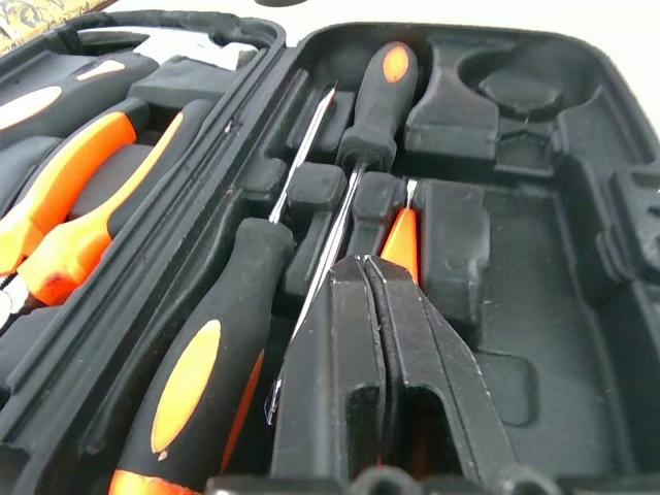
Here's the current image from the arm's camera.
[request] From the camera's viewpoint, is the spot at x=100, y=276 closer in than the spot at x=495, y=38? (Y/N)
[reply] Y
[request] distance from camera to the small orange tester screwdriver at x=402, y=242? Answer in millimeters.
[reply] 122 mm
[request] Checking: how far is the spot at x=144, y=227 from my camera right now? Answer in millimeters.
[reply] 121 mm
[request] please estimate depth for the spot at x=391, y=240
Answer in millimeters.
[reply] 123 mm
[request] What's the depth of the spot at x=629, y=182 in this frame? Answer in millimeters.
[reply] 123 mm
